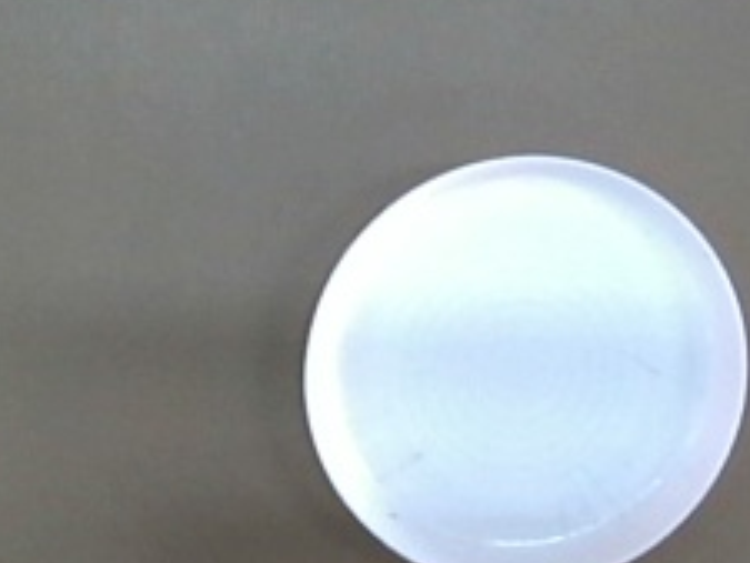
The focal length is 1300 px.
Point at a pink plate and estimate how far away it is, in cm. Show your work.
Pixel: (525, 371)
Edge pixels: (305, 374), (748, 374)
Apparent size = 748 - 305 = 443 px
Physical size ≈ 18.6 cm
Distance = focal length · physical size / apparent size = 1300 · 18.6 / 443 = 54.6 cm
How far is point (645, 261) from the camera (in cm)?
53.9
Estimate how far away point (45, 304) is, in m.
0.550
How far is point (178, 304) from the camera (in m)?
0.551
